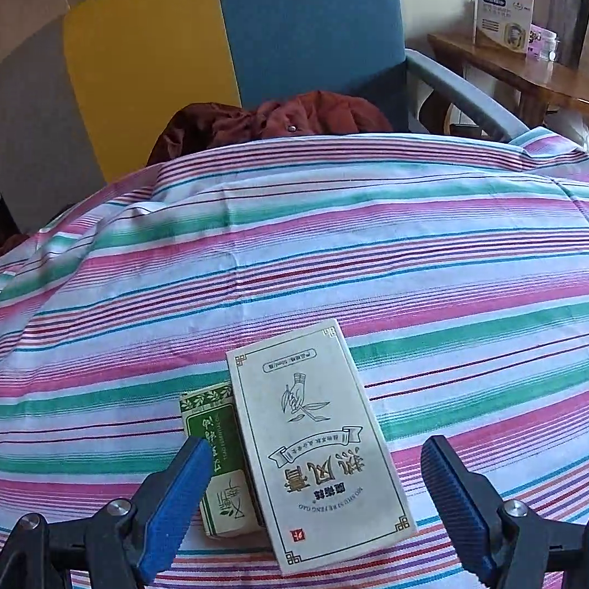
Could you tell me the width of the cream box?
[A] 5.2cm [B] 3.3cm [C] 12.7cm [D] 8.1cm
[A]
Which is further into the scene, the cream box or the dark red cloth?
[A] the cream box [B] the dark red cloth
[B]
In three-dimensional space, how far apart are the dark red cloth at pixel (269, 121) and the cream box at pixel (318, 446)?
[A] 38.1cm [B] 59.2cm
[A]
